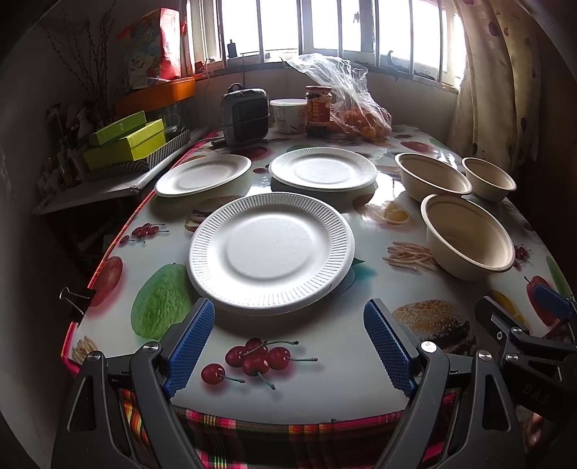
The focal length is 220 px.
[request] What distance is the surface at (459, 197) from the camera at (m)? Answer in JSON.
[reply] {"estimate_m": 0.219}
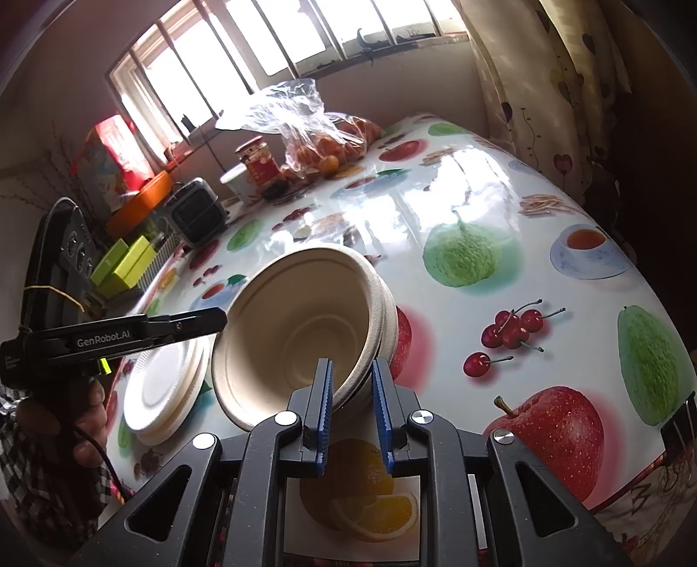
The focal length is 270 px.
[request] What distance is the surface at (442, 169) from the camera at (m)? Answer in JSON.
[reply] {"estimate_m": 0.337}
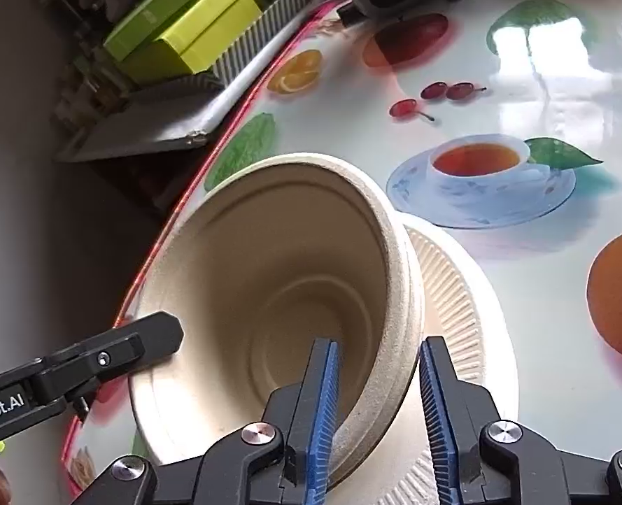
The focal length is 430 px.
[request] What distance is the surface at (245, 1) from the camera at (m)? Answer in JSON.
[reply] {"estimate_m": 0.536}
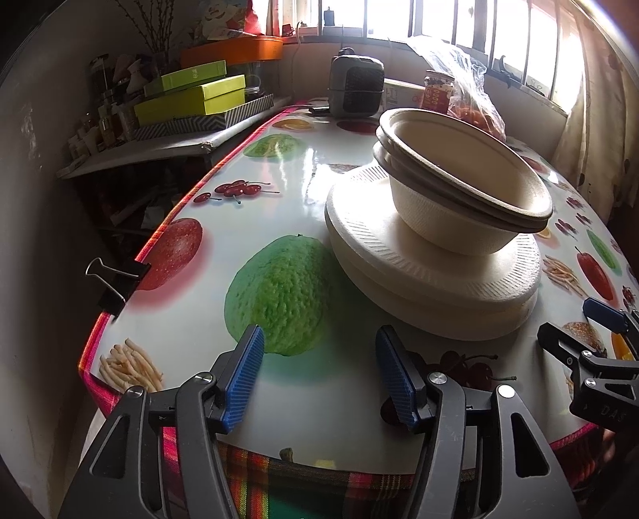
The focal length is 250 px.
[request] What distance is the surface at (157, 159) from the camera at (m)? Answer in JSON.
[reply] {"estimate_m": 0.383}
